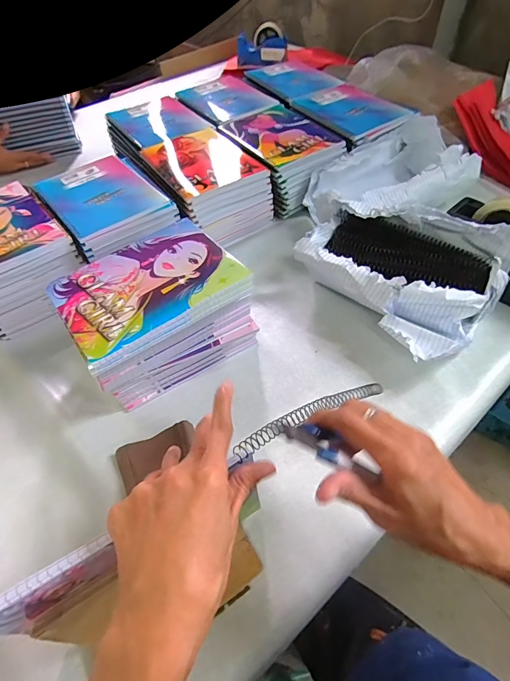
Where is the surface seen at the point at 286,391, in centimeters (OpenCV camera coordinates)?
(4.1, 6.6, 49.2)

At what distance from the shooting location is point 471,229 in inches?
20.44

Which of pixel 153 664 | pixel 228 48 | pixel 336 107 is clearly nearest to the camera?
pixel 153 664

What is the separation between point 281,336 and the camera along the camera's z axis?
1.809ft

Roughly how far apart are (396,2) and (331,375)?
1.333 metres

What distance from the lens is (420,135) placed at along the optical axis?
0.749 m

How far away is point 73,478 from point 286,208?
1.659 feet

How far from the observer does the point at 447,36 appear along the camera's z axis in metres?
1.076

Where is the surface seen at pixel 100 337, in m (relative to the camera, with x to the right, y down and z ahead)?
(-0.159, -0.003, 0.389)

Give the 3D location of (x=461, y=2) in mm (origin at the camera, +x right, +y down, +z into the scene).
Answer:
(559, -914, 1027)

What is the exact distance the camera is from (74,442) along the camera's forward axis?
459 mm

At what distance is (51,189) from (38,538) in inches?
20.48

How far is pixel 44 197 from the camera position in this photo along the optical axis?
0.611 meters

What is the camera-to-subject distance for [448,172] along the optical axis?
0.633m

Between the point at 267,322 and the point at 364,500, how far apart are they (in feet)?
1.147

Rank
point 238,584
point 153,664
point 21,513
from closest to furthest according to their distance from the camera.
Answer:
point 153,664
point 238,584
point 21,513

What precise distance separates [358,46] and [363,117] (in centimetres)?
85.5

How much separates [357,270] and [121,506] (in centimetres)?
39.1

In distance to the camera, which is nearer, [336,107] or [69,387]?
[69,387]

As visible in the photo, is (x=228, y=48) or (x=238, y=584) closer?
(x=238, y=584)

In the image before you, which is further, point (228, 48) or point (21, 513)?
point (228, 48)

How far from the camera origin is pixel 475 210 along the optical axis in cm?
56.2

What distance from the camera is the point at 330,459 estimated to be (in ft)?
0.848
